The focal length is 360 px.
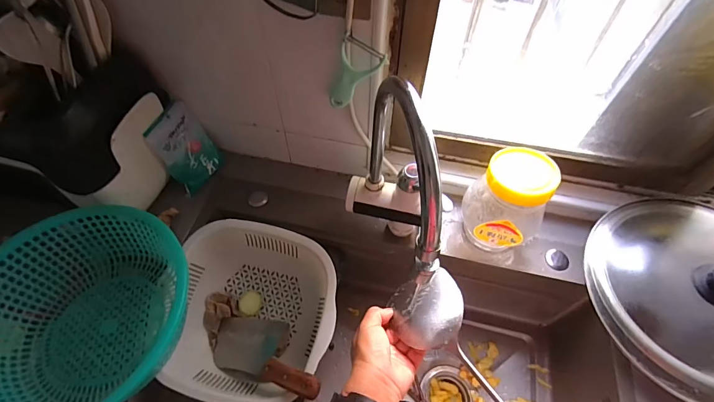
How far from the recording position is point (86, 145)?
49.2cm

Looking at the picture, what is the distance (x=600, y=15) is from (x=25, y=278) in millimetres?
911

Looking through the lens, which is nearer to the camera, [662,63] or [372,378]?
[372,378]

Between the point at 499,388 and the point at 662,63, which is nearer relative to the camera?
the point at 662,63

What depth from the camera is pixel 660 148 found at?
2.096ft

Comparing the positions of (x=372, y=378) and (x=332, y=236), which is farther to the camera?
(x=332, y=236)

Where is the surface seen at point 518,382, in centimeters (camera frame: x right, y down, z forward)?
(30.2, 33.9, 68.0)

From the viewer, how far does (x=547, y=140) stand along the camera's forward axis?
67.8cm

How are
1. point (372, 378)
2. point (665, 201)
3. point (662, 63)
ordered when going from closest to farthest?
point (372, 378) < point (662, 63) < point (665, 201)

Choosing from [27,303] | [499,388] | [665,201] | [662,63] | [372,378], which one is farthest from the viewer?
[499,388]

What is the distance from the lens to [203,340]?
606mm

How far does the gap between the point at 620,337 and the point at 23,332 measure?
81.5 cm

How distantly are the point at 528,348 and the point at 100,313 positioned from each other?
744 millimetres

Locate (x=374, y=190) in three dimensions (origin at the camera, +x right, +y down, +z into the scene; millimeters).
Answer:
(27, -16, 549)

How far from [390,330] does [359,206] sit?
193mm

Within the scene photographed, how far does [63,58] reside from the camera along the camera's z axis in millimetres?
474

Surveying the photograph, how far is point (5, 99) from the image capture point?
0.466 meters

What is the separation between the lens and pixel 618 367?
0.508 m

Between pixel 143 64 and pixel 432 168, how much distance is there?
0.536 m

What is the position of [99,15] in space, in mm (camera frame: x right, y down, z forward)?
(-340, -246, 480)

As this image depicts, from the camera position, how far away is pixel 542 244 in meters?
0.624

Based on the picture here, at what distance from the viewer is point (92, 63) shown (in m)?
0.491

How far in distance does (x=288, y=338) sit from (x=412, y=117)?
1.559 feet
